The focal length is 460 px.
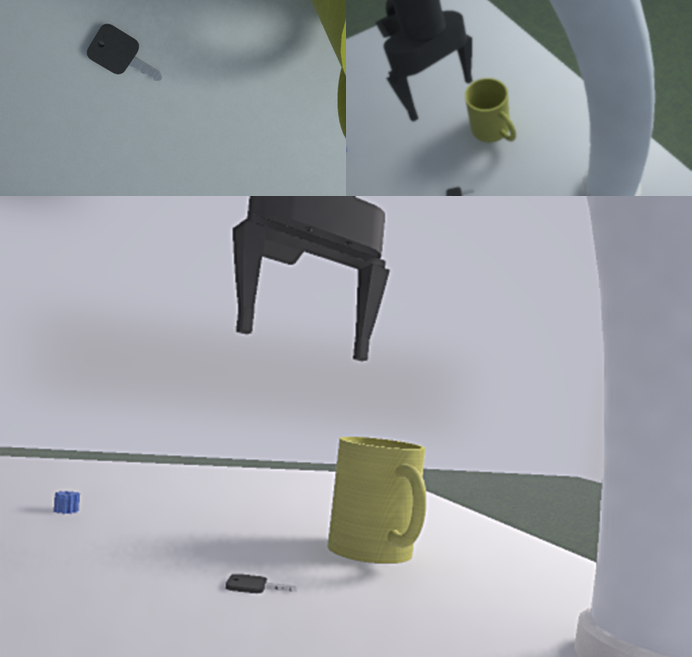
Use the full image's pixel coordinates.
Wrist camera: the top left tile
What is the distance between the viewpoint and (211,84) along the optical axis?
0.880ft

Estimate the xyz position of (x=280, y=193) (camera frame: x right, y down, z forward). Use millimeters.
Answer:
(72, 64, 309)

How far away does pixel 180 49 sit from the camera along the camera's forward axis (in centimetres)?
25.8

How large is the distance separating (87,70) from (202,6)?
7.8cm

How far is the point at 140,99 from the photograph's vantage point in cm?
27.8

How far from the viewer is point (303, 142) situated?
0.285 metres

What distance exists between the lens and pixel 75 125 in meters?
0.292

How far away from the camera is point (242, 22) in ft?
0.809

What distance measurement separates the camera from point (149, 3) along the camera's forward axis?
245 millimetres

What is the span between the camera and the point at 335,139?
0.281 m

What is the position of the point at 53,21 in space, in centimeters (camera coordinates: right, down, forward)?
(-6.5, -4.2, 25.5)

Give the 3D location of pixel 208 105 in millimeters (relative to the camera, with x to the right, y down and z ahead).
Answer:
(21, 4, 276)

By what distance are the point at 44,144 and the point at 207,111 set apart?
11.0 cm

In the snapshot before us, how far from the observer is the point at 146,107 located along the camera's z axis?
28.0 centimetres
